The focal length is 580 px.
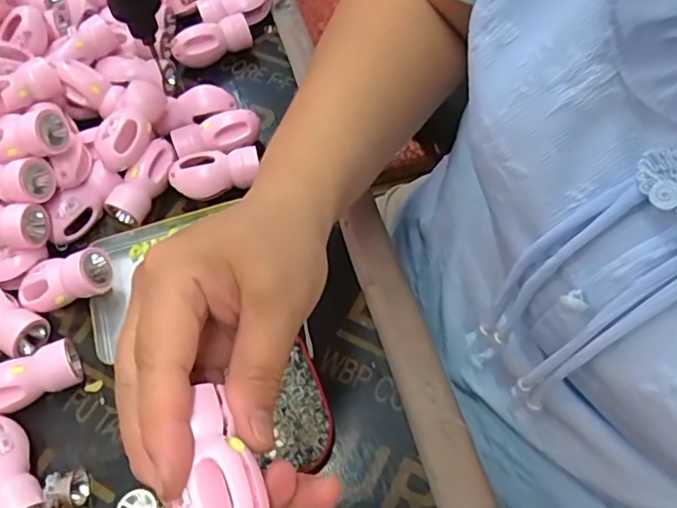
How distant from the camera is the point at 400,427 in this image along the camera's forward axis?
1.179ft

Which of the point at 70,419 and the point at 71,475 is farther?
the point at 70,419

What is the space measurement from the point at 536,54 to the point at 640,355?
0.124 m

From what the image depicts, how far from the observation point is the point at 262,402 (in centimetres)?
23.9

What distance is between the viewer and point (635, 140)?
222 mm

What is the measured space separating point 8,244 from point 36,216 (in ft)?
0.087

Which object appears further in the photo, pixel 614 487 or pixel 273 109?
pixel 273 109

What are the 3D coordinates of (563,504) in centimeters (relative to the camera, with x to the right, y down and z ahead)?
(13.8, 15.4, 36.9)

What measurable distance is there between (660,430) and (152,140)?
35.9 cm

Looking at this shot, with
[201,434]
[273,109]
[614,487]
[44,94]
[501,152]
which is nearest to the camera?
[201,434]

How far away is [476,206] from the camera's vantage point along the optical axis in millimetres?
363

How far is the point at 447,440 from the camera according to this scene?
0.348 m

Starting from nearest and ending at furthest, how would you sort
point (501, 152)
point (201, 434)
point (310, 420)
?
point (201, 434) → point (501, 152) → point (310, 420)

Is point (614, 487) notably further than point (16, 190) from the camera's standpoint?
No

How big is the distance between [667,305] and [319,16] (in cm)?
86.5

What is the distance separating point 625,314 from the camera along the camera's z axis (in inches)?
8.80

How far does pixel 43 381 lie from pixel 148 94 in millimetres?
210

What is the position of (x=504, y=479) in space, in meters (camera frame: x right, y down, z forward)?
(0.106, 0.145, 0.384)

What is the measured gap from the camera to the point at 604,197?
0.741 feet

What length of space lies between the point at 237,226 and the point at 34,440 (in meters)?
0.218

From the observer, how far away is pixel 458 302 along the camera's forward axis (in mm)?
380

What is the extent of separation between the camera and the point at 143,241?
42.0 cm

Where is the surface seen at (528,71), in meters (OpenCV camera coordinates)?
(0.078, -0.075, 0.241)
